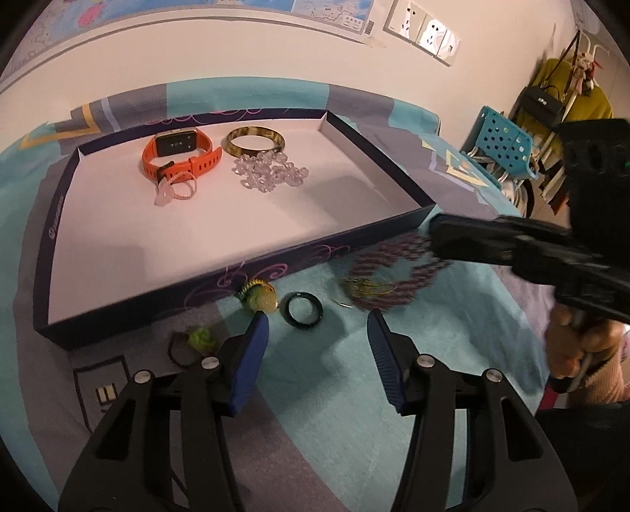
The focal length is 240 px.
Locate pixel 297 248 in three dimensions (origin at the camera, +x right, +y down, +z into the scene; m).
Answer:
(-0.010, -0.003, 0.125)

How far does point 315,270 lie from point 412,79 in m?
0.51

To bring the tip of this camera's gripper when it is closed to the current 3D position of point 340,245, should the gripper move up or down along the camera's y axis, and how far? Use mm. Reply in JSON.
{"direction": "up", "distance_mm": 40}

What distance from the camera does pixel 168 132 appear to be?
6.71 inches

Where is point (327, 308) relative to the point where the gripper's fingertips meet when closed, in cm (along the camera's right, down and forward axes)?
(0.6, -0.2, 1.2)

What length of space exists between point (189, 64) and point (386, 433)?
1.363ft

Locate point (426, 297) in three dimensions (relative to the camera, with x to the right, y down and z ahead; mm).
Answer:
(83, 33, 169)

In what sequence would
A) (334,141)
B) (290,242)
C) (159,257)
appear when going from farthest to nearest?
(334,141) → (290,242) → (159,257)

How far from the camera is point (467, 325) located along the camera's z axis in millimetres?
163

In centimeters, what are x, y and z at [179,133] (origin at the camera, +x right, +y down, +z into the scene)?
(-12.6, -11.0, 17.5)

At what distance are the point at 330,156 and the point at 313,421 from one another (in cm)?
24.6

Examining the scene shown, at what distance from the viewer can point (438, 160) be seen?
0.36 metres

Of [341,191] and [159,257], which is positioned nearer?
[159,257]

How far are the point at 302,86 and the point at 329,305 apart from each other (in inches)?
13.20

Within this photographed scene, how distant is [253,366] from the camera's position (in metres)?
0.09

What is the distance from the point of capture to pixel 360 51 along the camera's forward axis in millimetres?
305

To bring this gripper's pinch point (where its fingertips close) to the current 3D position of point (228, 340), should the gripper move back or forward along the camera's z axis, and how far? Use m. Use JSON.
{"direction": "back", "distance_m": 0.042}

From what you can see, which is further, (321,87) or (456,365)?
(321,87)

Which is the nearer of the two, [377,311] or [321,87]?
[377,311]

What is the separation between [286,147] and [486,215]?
11.59 inches

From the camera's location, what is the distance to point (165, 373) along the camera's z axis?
3.66 inches

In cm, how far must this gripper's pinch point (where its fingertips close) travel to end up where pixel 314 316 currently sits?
0.7

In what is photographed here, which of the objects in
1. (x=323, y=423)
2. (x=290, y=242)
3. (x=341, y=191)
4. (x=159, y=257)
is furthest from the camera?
(x=341, y=191)

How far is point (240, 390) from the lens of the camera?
6.9cm

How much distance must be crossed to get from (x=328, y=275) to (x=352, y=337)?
0.143 ft

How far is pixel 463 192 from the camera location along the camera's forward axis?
0.31 metres

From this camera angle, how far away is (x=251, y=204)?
0.17 metres
